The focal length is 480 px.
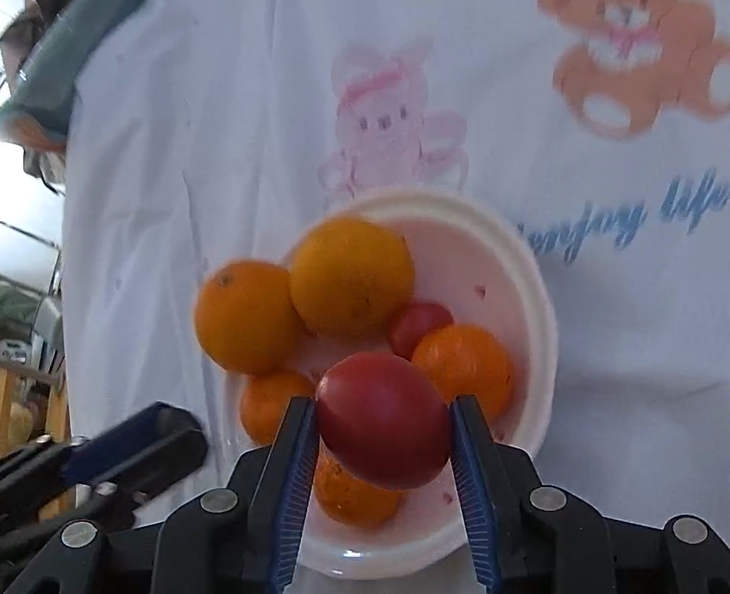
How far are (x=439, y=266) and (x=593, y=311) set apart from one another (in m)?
0.083

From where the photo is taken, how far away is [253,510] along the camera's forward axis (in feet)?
0.251

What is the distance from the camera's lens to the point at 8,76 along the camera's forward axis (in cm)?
60.8

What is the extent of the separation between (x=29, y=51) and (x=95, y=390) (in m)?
0.690

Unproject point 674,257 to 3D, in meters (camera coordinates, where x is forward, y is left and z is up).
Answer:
(0.165, -0.125, 0.015)

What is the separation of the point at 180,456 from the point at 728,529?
8.25 inches

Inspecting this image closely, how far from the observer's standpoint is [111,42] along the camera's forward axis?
47.4 cm

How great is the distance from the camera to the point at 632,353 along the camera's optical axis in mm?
165

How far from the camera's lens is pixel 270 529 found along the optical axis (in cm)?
7.2

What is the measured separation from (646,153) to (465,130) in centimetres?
10.3

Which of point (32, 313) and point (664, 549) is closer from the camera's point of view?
point (664, 549)

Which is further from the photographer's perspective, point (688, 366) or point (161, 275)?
point (161, 275)

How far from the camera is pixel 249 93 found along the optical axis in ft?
1.270

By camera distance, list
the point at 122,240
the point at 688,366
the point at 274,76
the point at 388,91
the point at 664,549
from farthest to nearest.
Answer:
the point at 122,240, the point at 274,76, the point at 388,91, the point at 688,366, the point at 664,549

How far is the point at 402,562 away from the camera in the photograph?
0.178 metres

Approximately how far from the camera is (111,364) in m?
0.376

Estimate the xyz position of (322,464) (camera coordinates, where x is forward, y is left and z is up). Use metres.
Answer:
(0.210, 0.020, -0.076)

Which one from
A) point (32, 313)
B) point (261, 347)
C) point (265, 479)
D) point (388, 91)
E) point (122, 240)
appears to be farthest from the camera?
point (32, 313)

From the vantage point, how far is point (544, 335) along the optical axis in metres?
0.175

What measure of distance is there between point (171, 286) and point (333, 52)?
0.225 m

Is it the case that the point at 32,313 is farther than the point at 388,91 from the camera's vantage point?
Yes

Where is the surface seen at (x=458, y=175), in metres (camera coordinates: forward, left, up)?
(0.249, -0.050, 0.065)

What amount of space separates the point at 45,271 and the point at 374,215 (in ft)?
8.273
